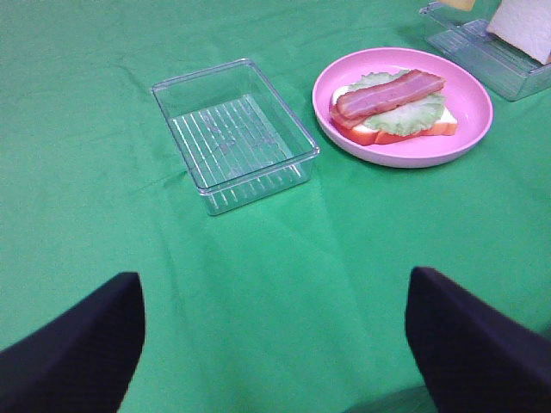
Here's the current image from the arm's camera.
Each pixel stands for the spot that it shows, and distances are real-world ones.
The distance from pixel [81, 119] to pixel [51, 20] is 28.1 cm.
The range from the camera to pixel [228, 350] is 35.4 cm.
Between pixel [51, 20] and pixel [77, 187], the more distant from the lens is pixel [51, 20].
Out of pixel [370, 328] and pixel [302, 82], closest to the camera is pixel [370, 328].
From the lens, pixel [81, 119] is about 54.9 cm away.
